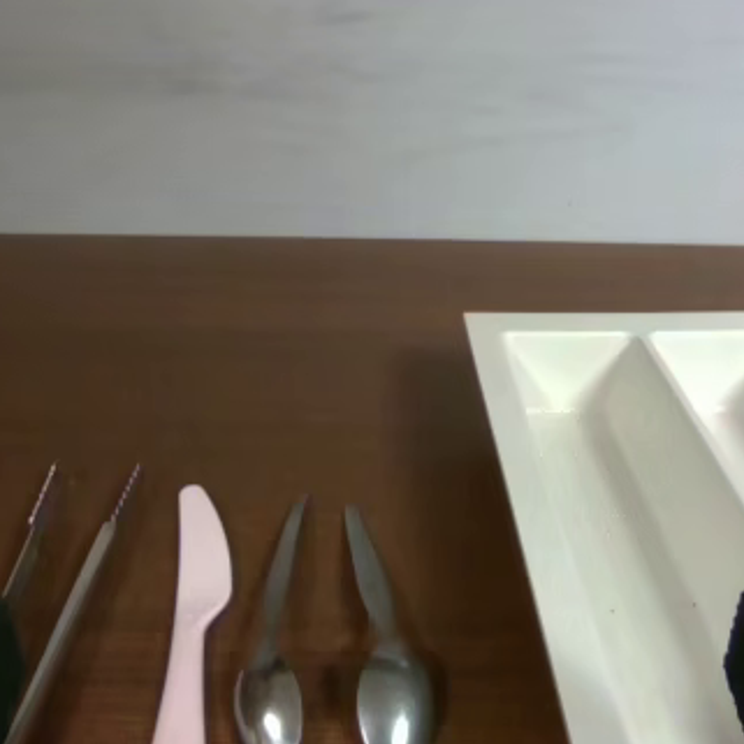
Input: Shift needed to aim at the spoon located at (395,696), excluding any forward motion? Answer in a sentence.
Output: The planar move that aligns the end effector with the spoon located at (395,696) is 0.2 in to the right and 5.6 in down.
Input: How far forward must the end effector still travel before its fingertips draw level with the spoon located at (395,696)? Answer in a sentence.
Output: The forward distance from the fingertips along the gripper's pointing direction to the spoon located at (395,696) is 4.3 in.
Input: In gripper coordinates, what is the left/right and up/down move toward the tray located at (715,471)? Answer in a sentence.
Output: To line the gripper up with the tray located at (715,471) in its own frame, it should move 5.5 in to the right and 4.2 in down.
